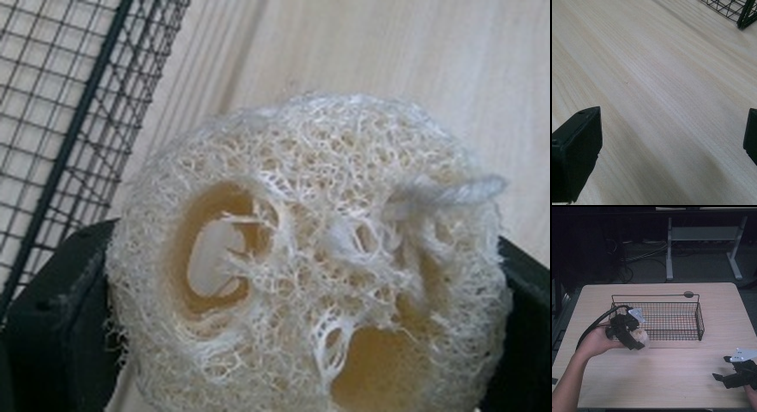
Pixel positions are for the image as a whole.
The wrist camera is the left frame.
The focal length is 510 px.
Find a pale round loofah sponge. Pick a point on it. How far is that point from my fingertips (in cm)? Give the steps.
Where the fingertips would meet: pixel (280, 256), depth ≈ 11.4 cm
Pale round loofah sponge: pixel (307, 286), depth ≈ 7.2 cm
Ahead = object depth - fingertip depth = 7.2 - 11.4 = -4.2 cm
Right of the fingertips ≈ 0.1 cm
Down from the fingertips ≈ 0.2 cm
Total distance = √(ahead² + right² + down²) = √((-4.2)² + 0.1² + 0.2²) = 4.2 cm
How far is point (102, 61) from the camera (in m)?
0.158
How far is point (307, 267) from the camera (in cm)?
7.2
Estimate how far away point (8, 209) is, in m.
0.231
